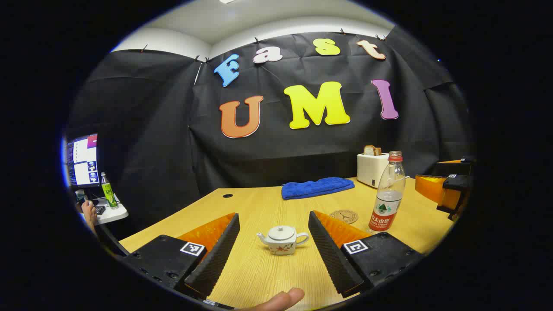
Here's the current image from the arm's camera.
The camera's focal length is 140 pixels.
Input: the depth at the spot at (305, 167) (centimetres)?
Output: Approximately 72.0 cm.
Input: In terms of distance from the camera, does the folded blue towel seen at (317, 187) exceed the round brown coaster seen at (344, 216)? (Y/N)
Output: Y.
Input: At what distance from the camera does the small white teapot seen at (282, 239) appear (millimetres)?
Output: Approximately 198 mm.
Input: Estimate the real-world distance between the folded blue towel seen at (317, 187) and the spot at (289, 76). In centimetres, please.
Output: Approximately 75.5 cm.
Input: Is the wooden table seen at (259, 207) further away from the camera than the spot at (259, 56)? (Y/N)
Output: N.
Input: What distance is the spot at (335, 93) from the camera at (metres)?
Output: Approximately 0.657 m.
